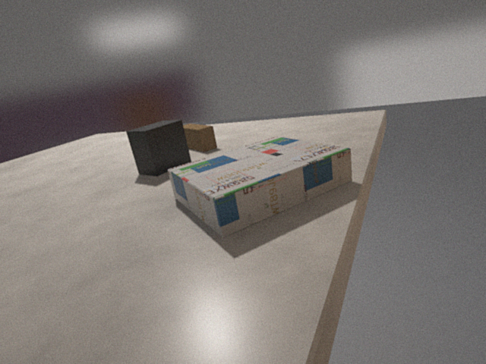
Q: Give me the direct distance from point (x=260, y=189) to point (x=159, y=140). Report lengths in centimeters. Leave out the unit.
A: 21.1
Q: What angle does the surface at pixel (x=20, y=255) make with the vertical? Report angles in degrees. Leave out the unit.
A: 90
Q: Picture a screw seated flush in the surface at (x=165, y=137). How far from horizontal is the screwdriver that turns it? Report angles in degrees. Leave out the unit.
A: 0
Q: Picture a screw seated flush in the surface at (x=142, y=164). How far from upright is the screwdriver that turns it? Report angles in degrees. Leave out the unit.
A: 90
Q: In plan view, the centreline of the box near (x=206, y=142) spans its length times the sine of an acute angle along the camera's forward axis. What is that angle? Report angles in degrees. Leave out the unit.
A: 55
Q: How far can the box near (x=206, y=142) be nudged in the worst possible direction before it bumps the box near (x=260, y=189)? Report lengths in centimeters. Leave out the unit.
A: 14.6
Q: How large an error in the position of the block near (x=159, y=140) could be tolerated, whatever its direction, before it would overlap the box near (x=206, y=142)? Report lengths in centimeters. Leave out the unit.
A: 4.0
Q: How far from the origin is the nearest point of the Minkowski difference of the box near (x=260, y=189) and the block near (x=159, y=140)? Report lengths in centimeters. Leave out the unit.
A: 9.5
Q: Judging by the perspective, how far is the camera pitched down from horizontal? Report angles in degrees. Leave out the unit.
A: 20
